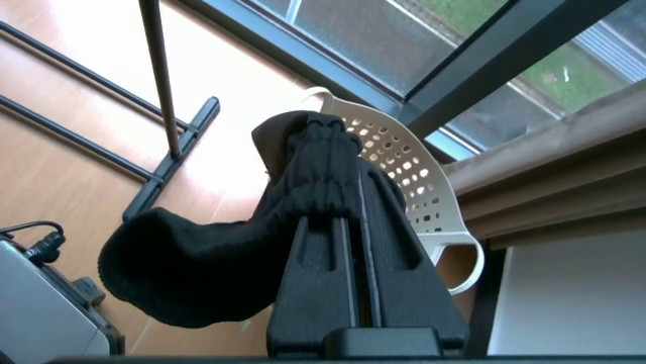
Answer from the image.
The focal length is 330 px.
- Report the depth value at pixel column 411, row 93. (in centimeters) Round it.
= 103
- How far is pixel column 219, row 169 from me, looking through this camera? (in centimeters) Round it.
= 88
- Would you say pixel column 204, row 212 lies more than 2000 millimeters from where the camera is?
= Nope.
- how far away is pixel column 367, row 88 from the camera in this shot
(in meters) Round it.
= 1.04
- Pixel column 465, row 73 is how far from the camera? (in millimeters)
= 749
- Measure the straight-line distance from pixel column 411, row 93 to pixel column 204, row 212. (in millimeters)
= 708
